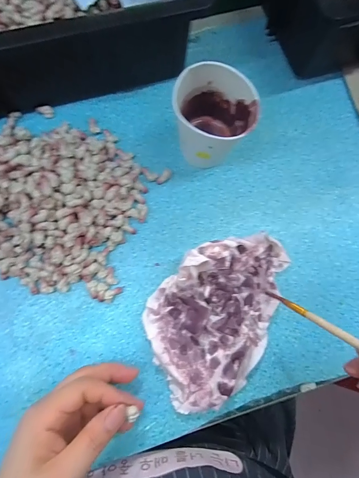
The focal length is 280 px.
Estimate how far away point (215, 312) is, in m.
0.256
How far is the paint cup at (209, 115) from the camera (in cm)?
27.8
